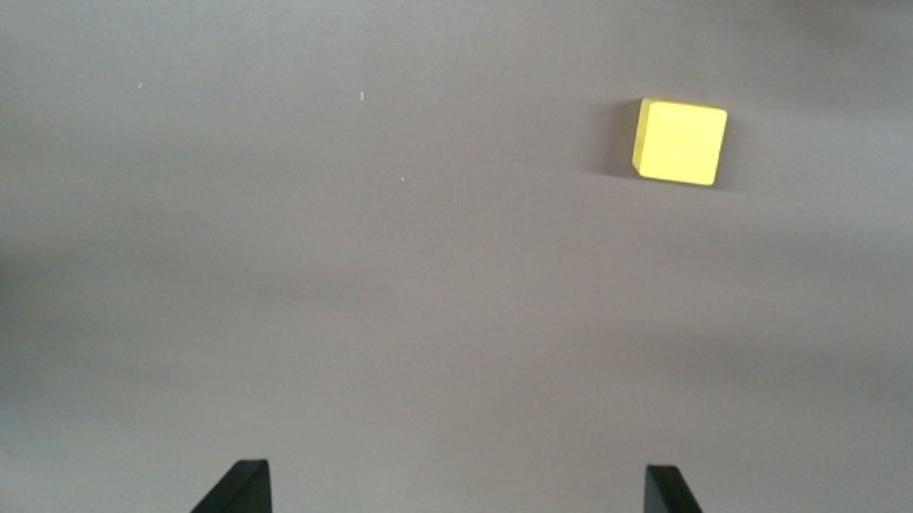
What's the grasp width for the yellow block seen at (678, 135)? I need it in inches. roughly 2.1 in
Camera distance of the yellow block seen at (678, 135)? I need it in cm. roughly 41.1 cm
